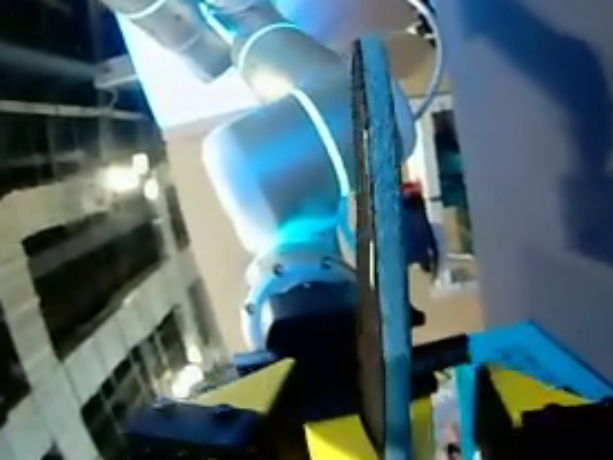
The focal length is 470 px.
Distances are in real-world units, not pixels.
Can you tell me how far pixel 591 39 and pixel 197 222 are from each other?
91.53 inches

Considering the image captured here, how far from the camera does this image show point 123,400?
5426 mm

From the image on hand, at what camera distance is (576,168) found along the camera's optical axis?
1.536ft

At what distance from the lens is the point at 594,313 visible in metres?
0.476

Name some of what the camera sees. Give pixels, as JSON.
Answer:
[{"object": "insole", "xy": [384, 353]}]

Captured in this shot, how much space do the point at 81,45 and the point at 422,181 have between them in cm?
542.2

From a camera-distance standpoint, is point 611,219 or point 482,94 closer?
point 611,219

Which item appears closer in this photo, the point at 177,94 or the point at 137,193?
the point at 177,94

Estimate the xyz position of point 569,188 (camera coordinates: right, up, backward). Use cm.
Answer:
(31.0, 4.5, -49.5)

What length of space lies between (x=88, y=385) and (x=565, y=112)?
5.547 m

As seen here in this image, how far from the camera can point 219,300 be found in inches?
106.36

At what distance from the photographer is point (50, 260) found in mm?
4626

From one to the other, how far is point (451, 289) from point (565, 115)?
4.817 feet

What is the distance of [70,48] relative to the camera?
5178mm

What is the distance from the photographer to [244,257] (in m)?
2.565

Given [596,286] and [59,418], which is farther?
[59,418]

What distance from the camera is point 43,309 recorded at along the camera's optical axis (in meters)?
4.383

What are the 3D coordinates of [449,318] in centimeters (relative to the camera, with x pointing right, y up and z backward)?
(81.2, -52.3, -262.1)
